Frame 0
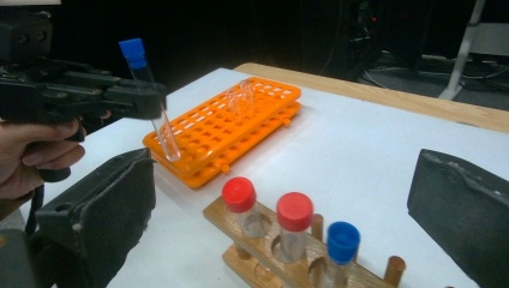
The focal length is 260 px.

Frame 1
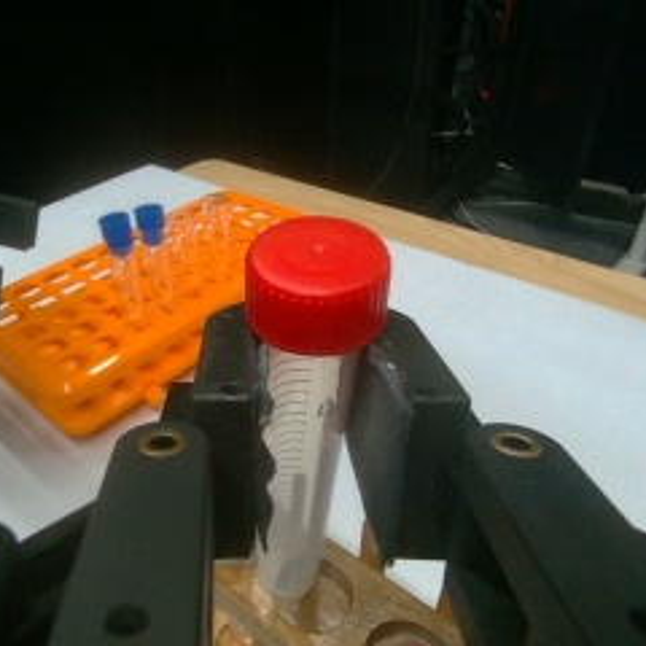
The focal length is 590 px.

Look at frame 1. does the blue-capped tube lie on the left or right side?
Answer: left
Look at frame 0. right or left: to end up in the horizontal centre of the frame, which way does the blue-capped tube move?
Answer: right
